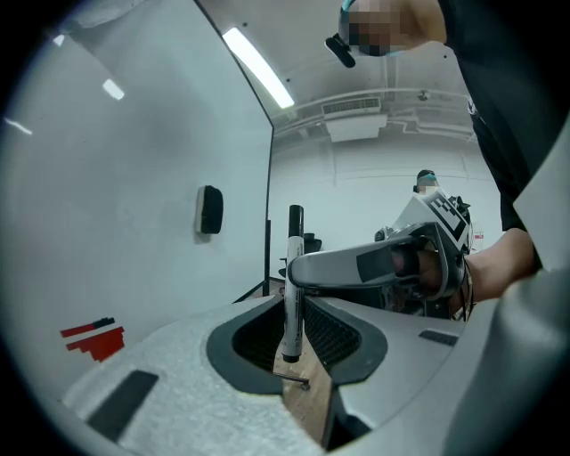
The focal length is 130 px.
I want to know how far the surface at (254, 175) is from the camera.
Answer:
about 21.3 in
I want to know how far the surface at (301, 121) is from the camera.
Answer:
about 79.5 in
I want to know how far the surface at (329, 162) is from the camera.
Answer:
about 92.1 in
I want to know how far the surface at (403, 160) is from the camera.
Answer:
about 68.4 in
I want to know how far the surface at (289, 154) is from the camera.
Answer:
about 108.6 in
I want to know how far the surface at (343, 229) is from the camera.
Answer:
about 85.4 in
